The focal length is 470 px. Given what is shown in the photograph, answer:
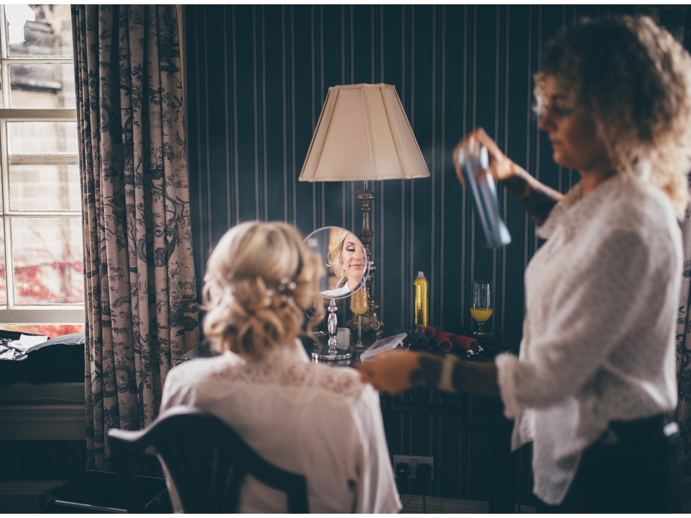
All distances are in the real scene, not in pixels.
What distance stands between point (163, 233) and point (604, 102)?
1609 mm

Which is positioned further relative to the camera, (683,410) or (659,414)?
(683,410)

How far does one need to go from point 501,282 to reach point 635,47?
4.07ft

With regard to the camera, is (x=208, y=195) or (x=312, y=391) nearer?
(x=312, y=391)

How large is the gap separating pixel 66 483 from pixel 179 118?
1.44 metres

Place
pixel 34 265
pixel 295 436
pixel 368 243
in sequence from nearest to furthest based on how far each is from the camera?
pixel 295 436, pixel 368 243, pixel 34 265

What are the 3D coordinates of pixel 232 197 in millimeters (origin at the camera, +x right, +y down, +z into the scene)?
(-490, -268, 2057)

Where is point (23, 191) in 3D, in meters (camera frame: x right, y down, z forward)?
(-1.48, -0.31, 2.19)

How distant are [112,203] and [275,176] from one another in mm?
653

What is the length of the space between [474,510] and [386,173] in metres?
1.47

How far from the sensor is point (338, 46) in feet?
6.30

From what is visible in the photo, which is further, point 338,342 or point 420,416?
point 420,416

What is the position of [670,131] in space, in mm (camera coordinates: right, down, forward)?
(553, -216, 792)

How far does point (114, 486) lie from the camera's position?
1.72 metres

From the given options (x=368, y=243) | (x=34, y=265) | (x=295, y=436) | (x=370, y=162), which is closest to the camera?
(x=295, y=436)

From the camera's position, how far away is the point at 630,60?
2.52ft

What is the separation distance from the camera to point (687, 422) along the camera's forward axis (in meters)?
1.73

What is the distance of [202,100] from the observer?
2.02m

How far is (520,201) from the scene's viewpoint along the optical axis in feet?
4.05

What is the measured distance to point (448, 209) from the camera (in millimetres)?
1922

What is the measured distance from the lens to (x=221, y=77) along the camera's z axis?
2001 millimetres

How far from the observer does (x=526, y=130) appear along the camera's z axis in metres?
1.83

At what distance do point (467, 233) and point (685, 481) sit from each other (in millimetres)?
1227
